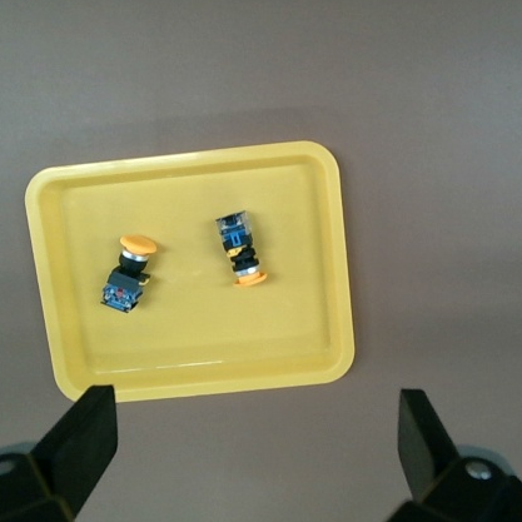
Find the distance between the yellow tray at (200, 334) and the camera. Use centimetres. Format: JSON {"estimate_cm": 55.7}
side-to-side offset of the yellow tray at (200, 334) from fingertips
Use centimetres. Format: JSON Count left as positive. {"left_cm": 9.4}
